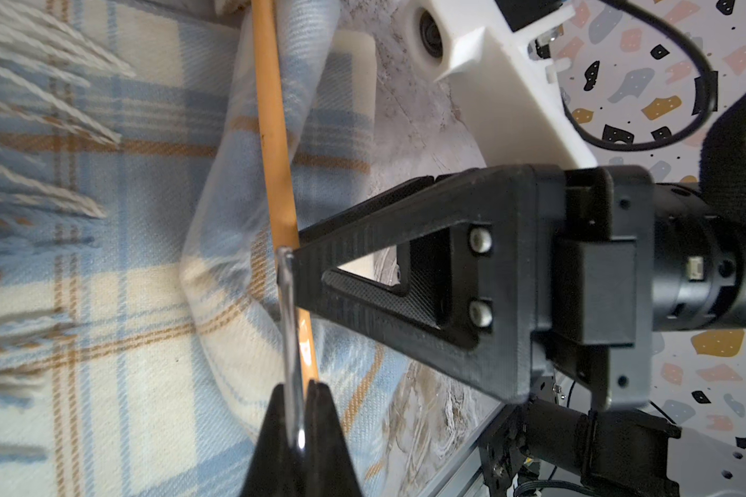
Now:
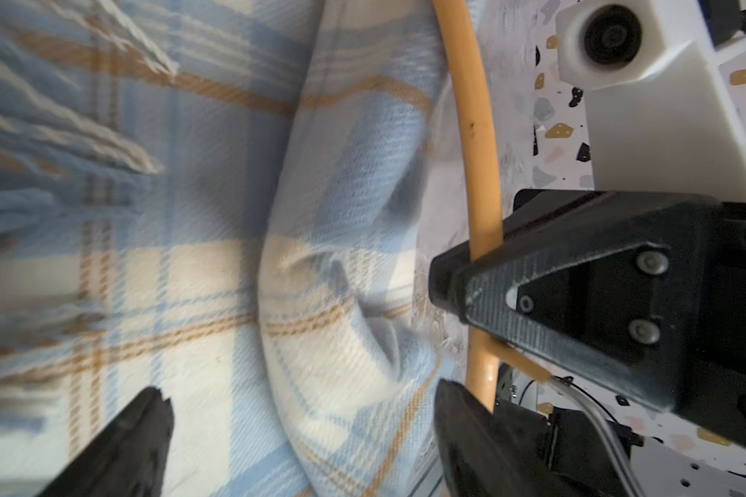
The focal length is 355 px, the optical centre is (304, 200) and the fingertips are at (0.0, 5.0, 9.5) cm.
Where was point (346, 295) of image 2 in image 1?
[239, 296]
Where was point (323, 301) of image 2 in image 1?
[221, 303]
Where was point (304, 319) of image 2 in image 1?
[213, 319]
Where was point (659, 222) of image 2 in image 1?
[476, 197]
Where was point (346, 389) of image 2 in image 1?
[259, 376]
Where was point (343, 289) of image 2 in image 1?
[237, 291]
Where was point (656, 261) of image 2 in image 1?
[480, 239]
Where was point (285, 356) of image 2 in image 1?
[211, 351]
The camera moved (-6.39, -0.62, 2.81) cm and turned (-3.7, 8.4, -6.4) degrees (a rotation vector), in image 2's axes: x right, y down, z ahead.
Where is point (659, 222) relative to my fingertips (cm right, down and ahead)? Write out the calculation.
In image 1: (476, 197)
Lens distortion: small
Corrected for the turn = (476, 197) rotated by (3.7, -8.4, 6.4) degrees = (416, 190)
Parallax in x = 416 - 659 = -243 px
Pixels from centre = 416 - 304 = 112 px
Depth = (focal length * move right - pixels from centre * move ahead) / parallax = (355 * (-6.39) - 112 * 2.81) / (-243) = (-2268.45 - 314.72) / (-243) = -2583.17 / (-243) = 10.6 cm
Right of the camera = (x - centre x) * depth / focal length = (659 - 304) * 10.6 / 355 = 10.6 cm
Down from the camera = (y - centre y) * depth / focal length = (222 - 200) * 10.6 / 355 = 0.7 cm
Offset = (right, down, depth) - fingertips = (10.6, 0.7, 10.6) - (0.0, 5.0, 9.5) = (10.6, -4.3, 1.1) cm
Would closing now pinch that exact spot? no
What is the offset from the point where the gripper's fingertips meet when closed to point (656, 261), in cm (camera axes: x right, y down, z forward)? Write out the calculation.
In image 1: (480, 239)
Lens distortion: small
Corrected for the turn = (480, 239) rotated by (3.7, -8.4, 6.4) degrees = (415, 230)
Parallax in x = 415 - 656 = -241 px
Pixels from centre = 415 - 304 = 111 px
Depth = (focal length * move right - pixels from centre * move ahead) / parallax = (355 * (-6.39) - 111 * 2.81) / (-241) = (-2268.45 - 311.91) / (-241) = -2580.36 / (-241) = 10.7 cm
Right of the camera = (x - centre x) * depth / focal length = (656 - 304) * 10.7 / 355 = 10.6 cm
Down from the camera = (y - centre y) * depth / focal length = (261 - 200) * 10.7 / 355 = 1.8 cm
Offset = (right, down, depth) - fingertips = (10.6, 1.8, 10.7) - (0.0, 5.0, 9.5) = (10.6, -3.2, 1.2) cm
Would closing now pinch that exact spot? no
